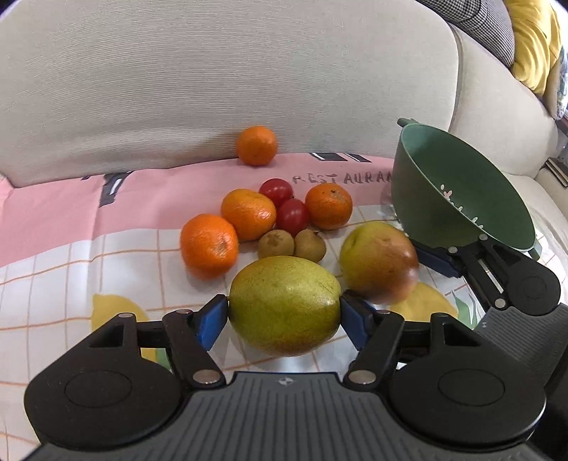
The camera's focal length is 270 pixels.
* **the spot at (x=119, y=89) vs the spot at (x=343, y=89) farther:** The spot at (x=343, y=89).
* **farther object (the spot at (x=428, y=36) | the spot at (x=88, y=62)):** The spot at (x=428, y=36).
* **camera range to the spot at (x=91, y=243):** 182 millimeters.
